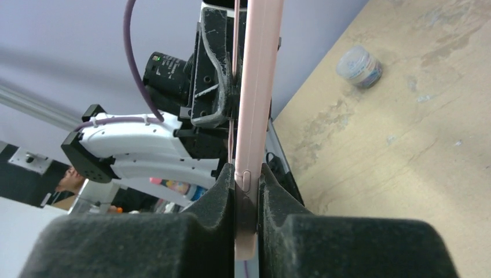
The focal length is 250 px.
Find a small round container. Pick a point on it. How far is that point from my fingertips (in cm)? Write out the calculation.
Where the fingertips would meet: at (247, 168), depth ≈ 15.0 cm
Small round container: at (358, 68), depth ≈ 41.5 cm
Ahead = object depth - fingertip depth = 41.5 - 15.0 = 26.5 cm
Right of the fingertips ≈ 18.2 cm
Down from the fingertips ≈ -14.0 cm
Straight-line distance = √(ahead² + right² + down²) = √(26.5² + 18.2² + (-14.0)²) = 35.1 cm
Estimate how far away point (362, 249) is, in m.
0.032
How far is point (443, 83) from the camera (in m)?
0.327
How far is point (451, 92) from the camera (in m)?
0.312
